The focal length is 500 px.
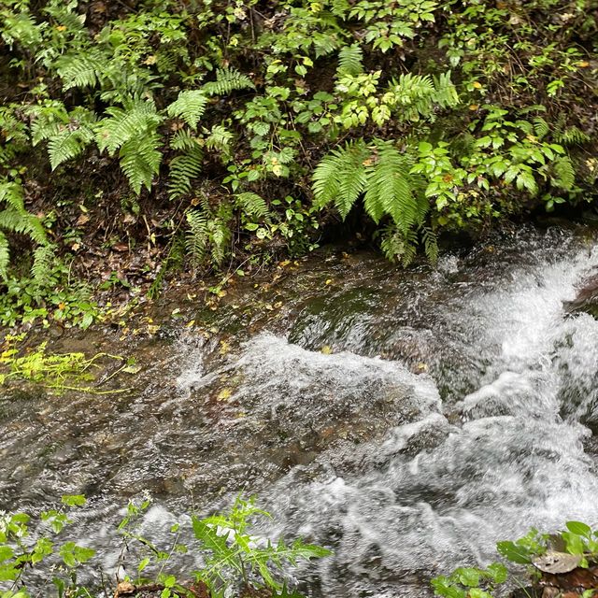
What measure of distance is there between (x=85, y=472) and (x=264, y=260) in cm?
260

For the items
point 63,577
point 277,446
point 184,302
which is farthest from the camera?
point 184,302

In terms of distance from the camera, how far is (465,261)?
4891 mm

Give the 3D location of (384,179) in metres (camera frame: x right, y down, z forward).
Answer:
(0.76, -1.06, 4.45)

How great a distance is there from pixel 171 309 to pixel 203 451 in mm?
1791

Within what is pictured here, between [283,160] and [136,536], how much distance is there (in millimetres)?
3534

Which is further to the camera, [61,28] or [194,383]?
[61,28]

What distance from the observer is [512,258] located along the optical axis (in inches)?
189

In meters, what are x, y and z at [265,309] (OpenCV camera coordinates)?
(-0.32, 0.10, 4.82)

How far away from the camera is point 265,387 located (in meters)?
4.09

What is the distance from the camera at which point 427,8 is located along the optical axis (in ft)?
16.4

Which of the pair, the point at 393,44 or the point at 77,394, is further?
the point at 393,44

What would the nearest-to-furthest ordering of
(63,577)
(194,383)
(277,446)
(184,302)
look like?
(63,577) < (277,446) < (194,383) < (184,302)

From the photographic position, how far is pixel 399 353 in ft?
13.6

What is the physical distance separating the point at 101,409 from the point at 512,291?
146 inches

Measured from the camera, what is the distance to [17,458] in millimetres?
3746

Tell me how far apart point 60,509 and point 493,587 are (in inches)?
106

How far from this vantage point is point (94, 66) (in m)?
5.18

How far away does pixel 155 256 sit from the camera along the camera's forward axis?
539 centimetres

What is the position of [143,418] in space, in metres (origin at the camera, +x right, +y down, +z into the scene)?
(-1.24, 0.95, 4.01)

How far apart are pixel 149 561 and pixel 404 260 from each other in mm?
3278

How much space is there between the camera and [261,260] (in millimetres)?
5238

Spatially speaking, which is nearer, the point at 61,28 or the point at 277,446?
the point at 277,446
